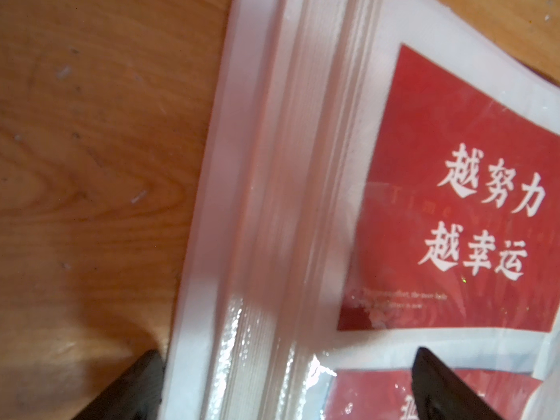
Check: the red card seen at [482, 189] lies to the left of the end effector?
No.

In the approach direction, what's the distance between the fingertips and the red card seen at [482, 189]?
5.1 cm.

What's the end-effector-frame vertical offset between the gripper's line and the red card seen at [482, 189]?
Up by 4.2 cm.

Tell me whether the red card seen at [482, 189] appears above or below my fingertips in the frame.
Above.

